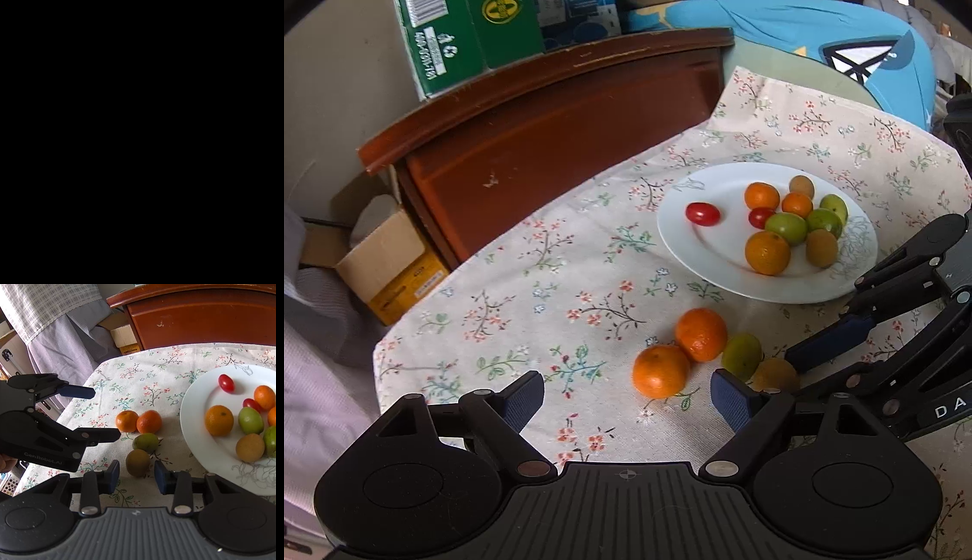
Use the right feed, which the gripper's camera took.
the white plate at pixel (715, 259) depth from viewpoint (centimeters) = 23.9
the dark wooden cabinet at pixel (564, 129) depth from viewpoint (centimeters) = 29.1
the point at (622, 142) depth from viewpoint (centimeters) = 35.0
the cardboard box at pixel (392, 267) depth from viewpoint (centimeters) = 33.5
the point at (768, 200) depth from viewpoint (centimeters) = 25.6
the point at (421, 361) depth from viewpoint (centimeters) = 23.1
